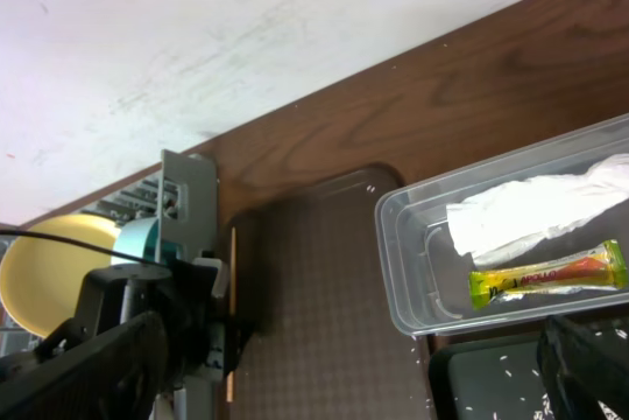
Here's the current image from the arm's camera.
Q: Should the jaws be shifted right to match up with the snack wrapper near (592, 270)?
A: yes
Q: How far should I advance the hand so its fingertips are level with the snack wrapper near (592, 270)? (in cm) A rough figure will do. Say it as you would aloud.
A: twenty-one centimetres
